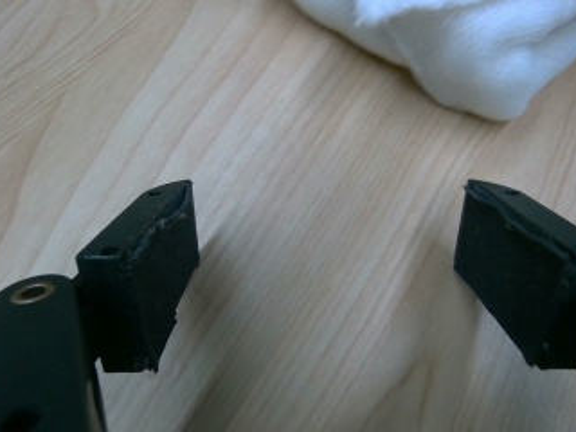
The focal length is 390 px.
Q1. depth check: the point at (17, 74) vs the point at (553, 296), which is farther
A1. The point at (17, 74)

Q2. I want to know how far the cloth at (461, 45) is from the camera.
A2. 0.103 metres

Q3. Need depth of the point at (485, 303) from the camera.
A3. 0.082 metres

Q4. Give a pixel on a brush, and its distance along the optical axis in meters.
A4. Brush not visible

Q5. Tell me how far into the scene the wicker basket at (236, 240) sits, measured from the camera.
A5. Not in this picture

